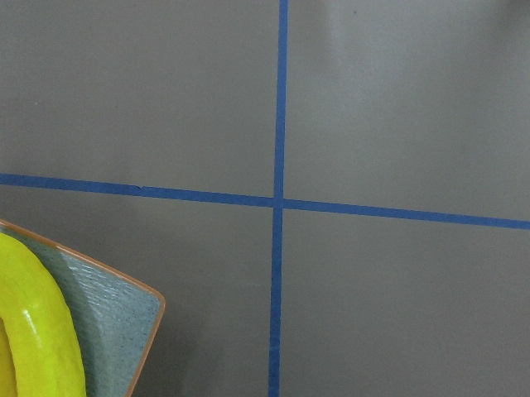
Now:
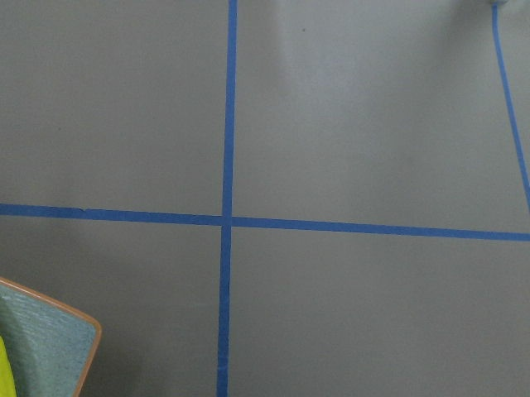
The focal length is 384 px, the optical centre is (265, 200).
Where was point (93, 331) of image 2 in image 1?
[158, 304]
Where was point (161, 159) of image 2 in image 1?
[215, 139]
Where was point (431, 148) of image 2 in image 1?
[484, 135]
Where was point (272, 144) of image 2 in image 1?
[324, 127]
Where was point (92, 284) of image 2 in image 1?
[148, 260]
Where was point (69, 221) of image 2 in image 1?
[126, 198]
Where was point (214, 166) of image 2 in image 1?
[266, 148]
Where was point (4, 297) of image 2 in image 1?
[71, 267]
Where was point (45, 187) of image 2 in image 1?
[104, 164]
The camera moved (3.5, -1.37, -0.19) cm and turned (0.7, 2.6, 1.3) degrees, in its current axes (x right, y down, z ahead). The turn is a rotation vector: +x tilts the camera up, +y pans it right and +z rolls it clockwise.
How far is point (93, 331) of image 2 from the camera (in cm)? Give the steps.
In image 1: (158, 304)
Lens distortion: small
Without the rotation = (158, 304) rotated by (-0.7, -2.6, -1.3) degrees = (141, 313)
Disparity in x = 141 - 93 = 48 px
Pixels from centre = 141 - 265 = -124 px
Depth = (focal length * move right - pixels from centre * move ahead) / disparity = (384 * 3.5 - (-124) * (-0.19)) / 48 = (1344 - 23.56) / 48 = 1320.44 / 48 = 27.5 cm
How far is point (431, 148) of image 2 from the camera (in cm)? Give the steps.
In image 1: (484, 135)
Lens distortion: small
Without the rotation = (484, 135) rotated by (-0.7, -2.6, -1.3) degrees = (460, 137)
Disparity in x = 460 - 431 = 29 px
Pixels from centre = 460 - 265 = 195 px
Depth = (focal length * move right - pixels from centre * move ahead) / disparity = (384 * 3.5 - 195 * (-0.19)) / 29 = (1344 - (-37.05)) / 29 = 1381.05 / 29 = 47.6 cm
